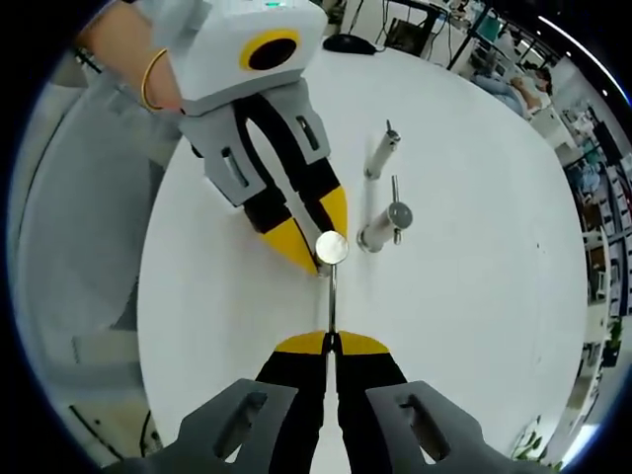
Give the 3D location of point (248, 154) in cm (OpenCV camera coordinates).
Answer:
(-4.5, -4.8, 10.5)

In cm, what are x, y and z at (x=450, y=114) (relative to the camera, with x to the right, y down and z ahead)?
(22.4, -22.8, 27.7)

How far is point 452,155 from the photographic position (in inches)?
9.61

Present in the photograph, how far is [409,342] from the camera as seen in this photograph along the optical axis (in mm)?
173

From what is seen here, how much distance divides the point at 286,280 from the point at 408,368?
0.483 feet

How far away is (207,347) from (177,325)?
0.039 meters

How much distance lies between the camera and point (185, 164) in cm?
19.2

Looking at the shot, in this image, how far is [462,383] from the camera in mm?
164

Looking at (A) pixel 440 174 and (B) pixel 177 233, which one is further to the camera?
(A) pixel 440 174

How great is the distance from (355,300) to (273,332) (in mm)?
78

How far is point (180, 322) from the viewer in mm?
151

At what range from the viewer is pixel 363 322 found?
17.4 cm

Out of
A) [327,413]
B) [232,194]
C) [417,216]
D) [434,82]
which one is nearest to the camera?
[232,194]

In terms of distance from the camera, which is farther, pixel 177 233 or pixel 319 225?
pixel 177 233

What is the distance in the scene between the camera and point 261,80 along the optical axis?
8.4 centimetres

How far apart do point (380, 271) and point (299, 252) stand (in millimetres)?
91

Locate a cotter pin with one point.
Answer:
(331, 297)

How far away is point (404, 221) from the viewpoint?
0.131 metres
